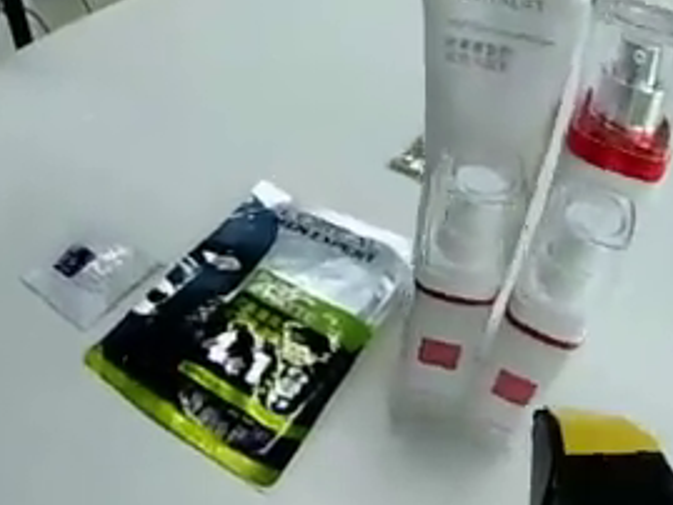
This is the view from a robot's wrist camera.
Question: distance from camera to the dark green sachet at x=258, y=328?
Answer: 25.5cm.

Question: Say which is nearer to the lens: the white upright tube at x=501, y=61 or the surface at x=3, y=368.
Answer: The white upright tube at x=501, y=61.

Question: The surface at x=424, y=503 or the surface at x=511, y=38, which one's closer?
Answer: The surface at x=511, y=38.

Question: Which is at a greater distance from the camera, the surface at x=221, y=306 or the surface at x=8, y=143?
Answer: The surface at x=8, y=143.

